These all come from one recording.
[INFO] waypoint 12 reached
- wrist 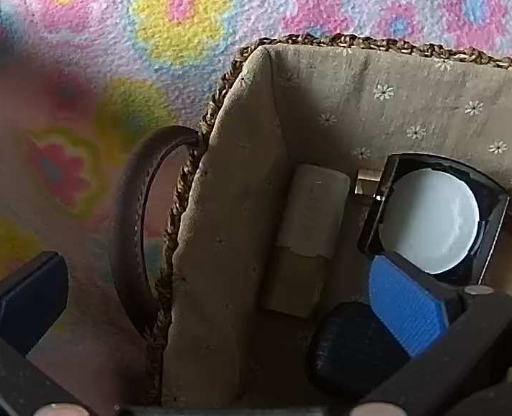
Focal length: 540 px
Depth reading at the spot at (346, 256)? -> 0.281 meters
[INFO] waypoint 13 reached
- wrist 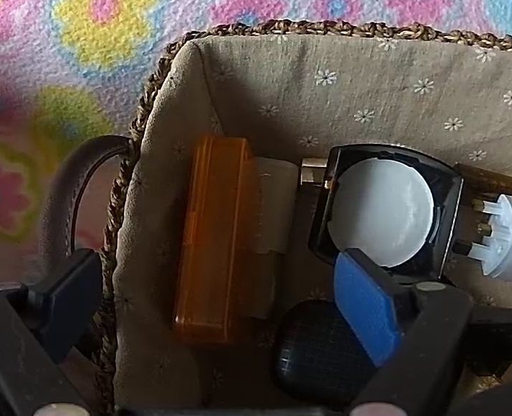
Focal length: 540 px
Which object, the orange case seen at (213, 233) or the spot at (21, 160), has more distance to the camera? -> the spot at (21, 160)
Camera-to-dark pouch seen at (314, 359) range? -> 0.233 meters
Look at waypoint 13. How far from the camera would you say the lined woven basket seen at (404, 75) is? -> 0.227 meters
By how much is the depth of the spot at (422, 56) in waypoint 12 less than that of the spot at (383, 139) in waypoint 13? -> 0.038 meters
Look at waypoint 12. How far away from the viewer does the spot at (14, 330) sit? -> 0.106 meters
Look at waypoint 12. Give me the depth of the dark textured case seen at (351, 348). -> 0.245 meters
